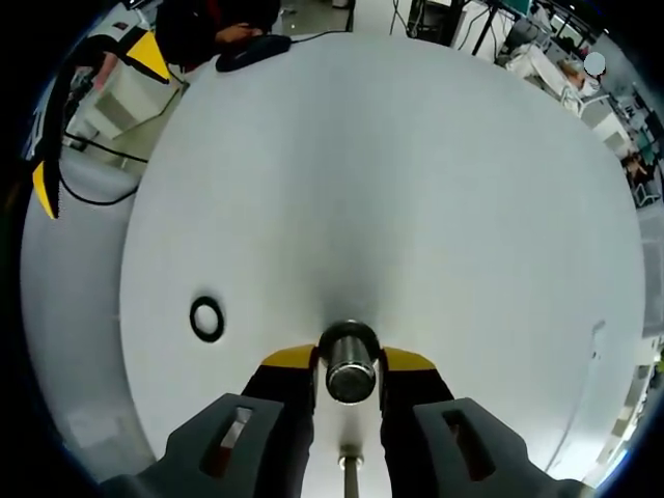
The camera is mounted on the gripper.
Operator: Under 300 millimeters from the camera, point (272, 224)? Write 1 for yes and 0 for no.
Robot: 1
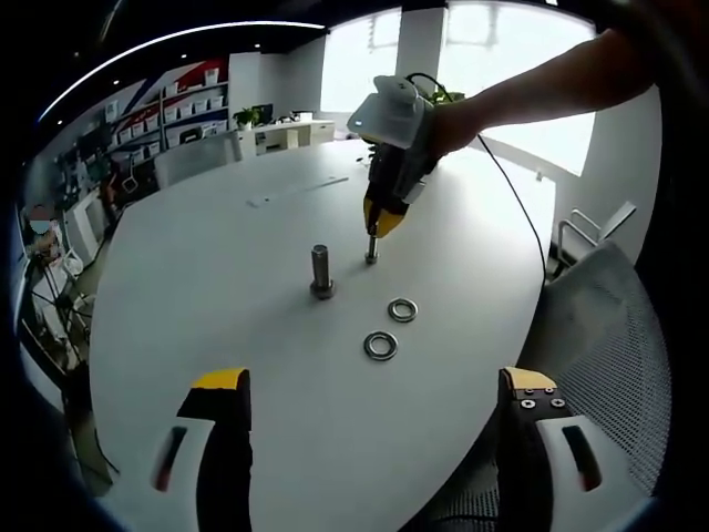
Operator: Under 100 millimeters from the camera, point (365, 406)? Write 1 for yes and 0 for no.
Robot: 0
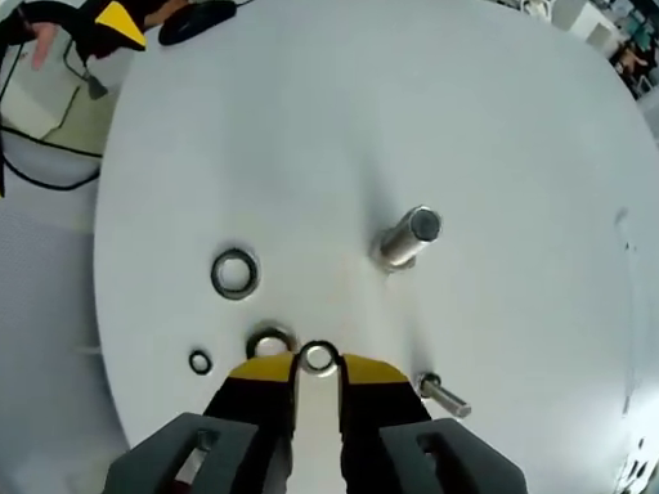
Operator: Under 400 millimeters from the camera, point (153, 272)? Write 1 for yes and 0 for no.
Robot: 1
